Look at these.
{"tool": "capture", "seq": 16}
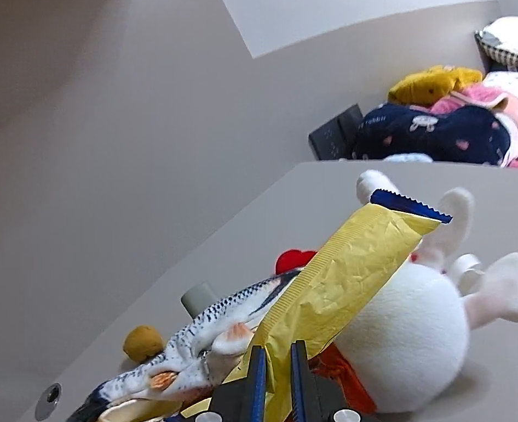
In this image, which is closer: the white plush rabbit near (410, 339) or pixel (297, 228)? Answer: the white plush rabbit near (410, 339)
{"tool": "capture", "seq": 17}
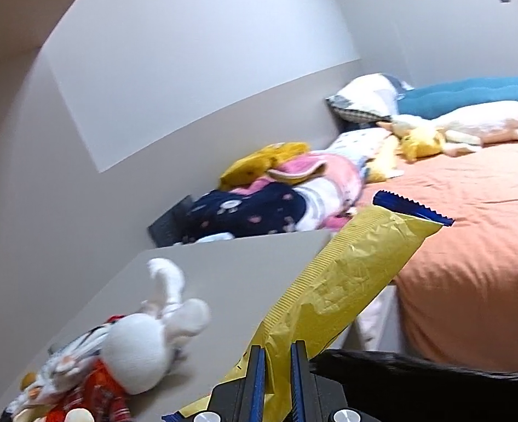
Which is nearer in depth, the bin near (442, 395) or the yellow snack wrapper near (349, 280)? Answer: the yellow snack wrapper
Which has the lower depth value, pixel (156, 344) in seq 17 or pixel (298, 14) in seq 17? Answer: pixel (156, 344) in seq 17
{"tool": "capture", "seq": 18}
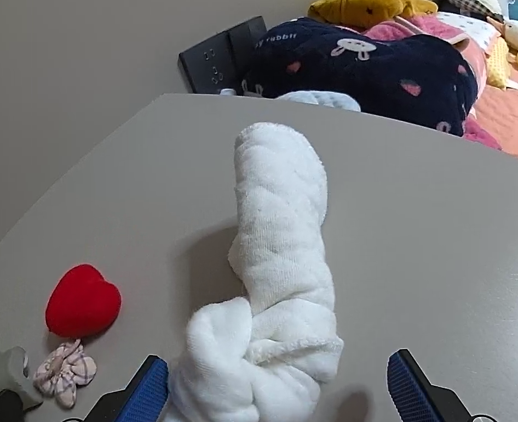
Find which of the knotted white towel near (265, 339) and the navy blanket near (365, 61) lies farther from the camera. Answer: the navy blanket
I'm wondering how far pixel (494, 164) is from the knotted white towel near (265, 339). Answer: roughly 190 mm
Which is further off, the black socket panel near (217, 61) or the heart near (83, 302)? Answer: the black socket panel
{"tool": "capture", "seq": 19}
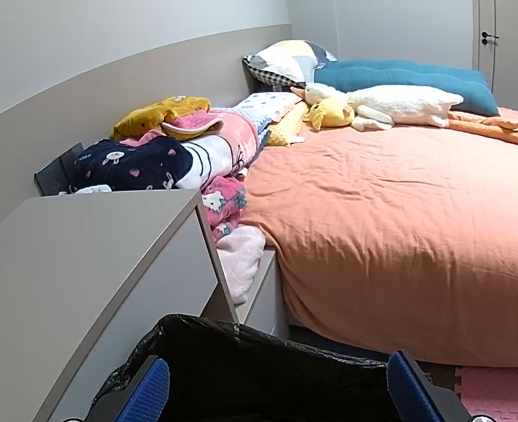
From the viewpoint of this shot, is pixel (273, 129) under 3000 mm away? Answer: yes
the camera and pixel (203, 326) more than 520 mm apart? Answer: no
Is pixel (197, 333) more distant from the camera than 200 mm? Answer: yes
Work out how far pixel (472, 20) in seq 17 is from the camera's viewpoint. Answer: roughly 1998 mm
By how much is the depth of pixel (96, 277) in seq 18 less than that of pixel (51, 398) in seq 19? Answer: 56 mm
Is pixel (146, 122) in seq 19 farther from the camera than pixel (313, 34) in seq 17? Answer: no
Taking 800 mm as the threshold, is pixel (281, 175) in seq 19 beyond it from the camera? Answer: yes
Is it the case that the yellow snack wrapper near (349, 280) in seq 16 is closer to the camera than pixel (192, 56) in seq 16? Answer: yes
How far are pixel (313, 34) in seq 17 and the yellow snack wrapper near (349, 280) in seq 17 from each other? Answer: roughly 2087 mm
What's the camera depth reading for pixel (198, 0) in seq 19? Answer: roughly 1281 mm
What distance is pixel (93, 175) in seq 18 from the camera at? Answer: roughly 306 mm
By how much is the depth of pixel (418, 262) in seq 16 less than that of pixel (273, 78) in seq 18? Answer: 230 mm
